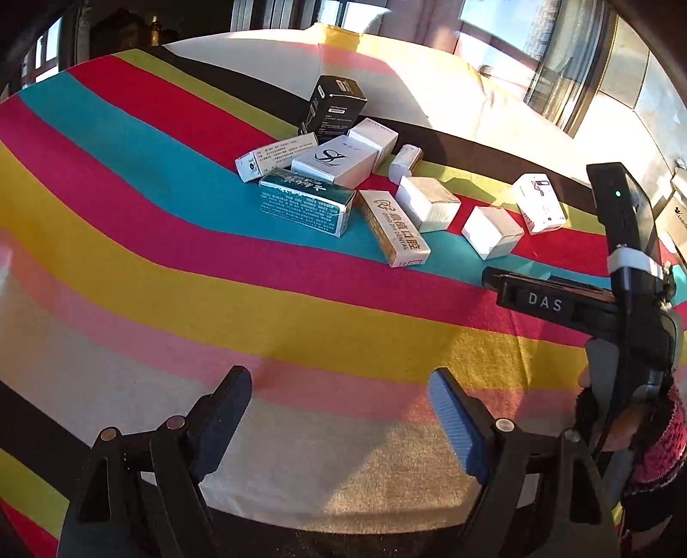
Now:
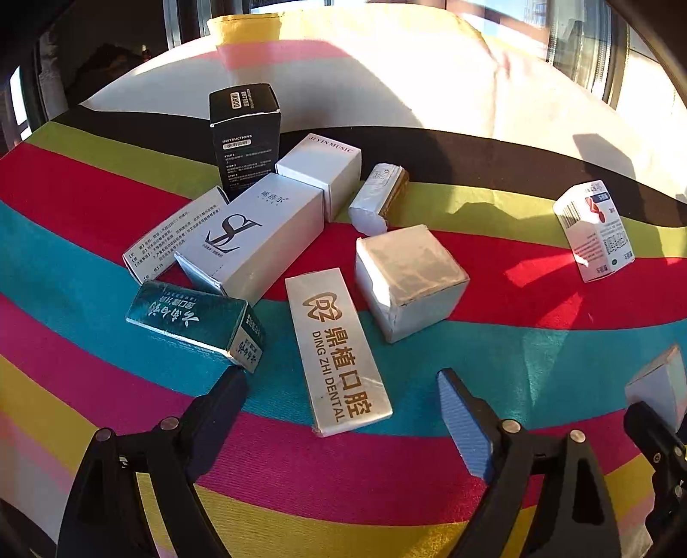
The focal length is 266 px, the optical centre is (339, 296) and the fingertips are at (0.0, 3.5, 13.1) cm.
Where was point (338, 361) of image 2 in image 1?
[399, 226]
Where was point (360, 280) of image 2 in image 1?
[400, 199]
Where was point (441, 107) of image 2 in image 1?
[446, 118]
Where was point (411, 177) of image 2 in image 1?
[423, 156]
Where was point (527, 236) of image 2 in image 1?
[492, 201]
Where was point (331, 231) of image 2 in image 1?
[375, 178]
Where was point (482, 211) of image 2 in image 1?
[464, 183]
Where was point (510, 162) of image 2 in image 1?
[484, 157]
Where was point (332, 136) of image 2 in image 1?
[379, 122]
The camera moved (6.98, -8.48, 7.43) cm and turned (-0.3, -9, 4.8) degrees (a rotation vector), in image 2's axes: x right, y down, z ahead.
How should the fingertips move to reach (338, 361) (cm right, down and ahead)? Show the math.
Same point in image 1: (399, 226)
Lens distortion: small
Without the rotation = (399, 226) rotated by (0.3, 9, -4.8) degrees = (438, 214)
Parallax in y = 214 - 361 = -147 px
Pixels from centre = 214 - 296 = -82 px
Depth = (focal length · move down - pixels from centre · move ahead) / parallax = (266 · (-8.48) - (-82) · 7.43) / (-147) = (-2255.68 - (-609.26)) / (-147) = -1646.42 / (-147) = 11.2 cm
Right of the camera = (x - centre x) · depth / focal length = (338 - 339) · 11.2 / 266 = 0.0 cm
Down from the camera = (y - centre y) · depth / focal length = (361 - 296) · 11.2 / 266 = 2.7 cm
From the fingertips = (right, down, depth) - fingertips = (0.0, 2.7, 11.2) - (0.0, 3.5, 13.1) = (0.0, -0.8, -1.9) cm
Between the fingers? maybe
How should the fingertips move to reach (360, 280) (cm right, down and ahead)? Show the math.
Same point in image 1: (400, 199)
Lens distortion: too large to triangulate
Depth ≈ 13.8 cm
Right of the camera = (x - centre x) · depth / focal length = (360 - 339) · 13.8 / 266 = 1.1 cm
Down from the camera = (y - centre y) · depth / focal length = (280 - 296) · 13.8 / 266 = -0.8 cm
From the fingertips = (right, down, depth) - fingertips = (1.1, -0.8, 13.8) - (0.0, 3.5, 13.1) = (1.1, -4.3, 0.7) cm
Between the fingers? no
